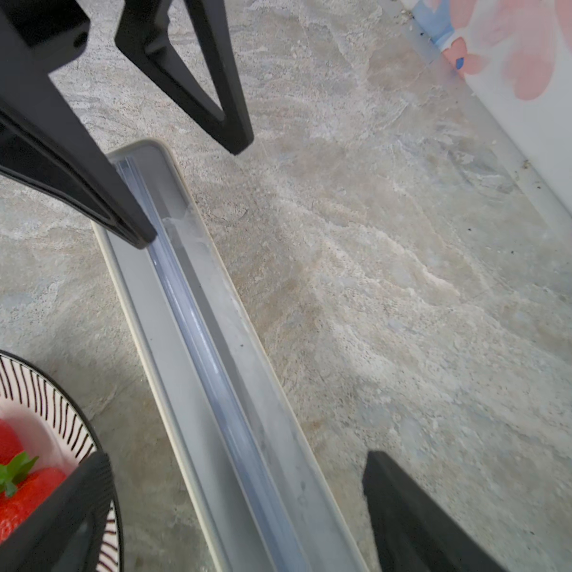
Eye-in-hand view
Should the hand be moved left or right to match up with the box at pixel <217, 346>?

Left.

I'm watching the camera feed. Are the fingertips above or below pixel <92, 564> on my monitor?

Above.

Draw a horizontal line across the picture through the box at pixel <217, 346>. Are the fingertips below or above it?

Below.

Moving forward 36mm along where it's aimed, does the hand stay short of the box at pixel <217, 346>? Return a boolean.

True

